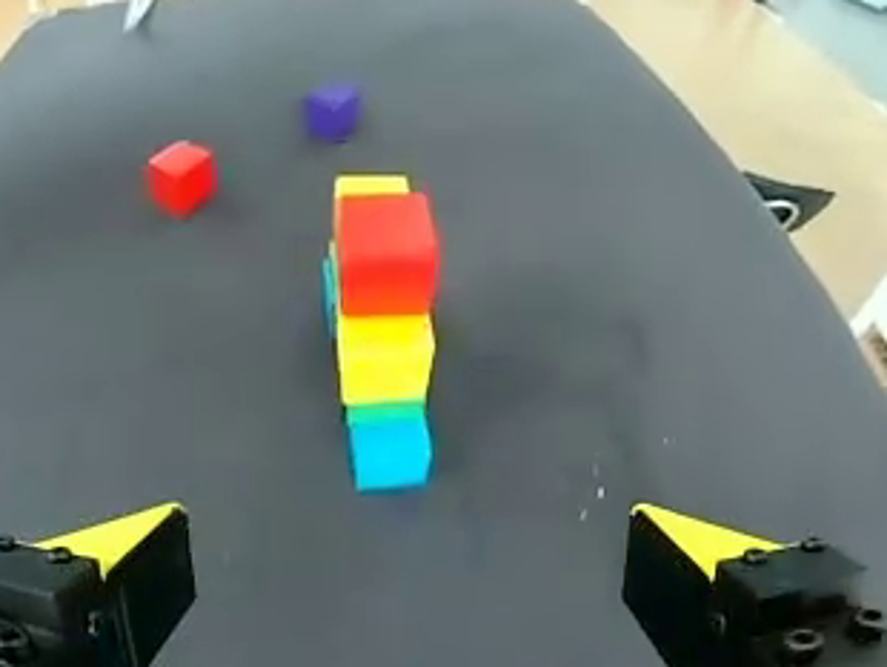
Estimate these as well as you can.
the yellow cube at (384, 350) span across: 0.03 m.
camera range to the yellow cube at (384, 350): 0.20 m.
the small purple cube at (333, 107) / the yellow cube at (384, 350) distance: 0.26 m.
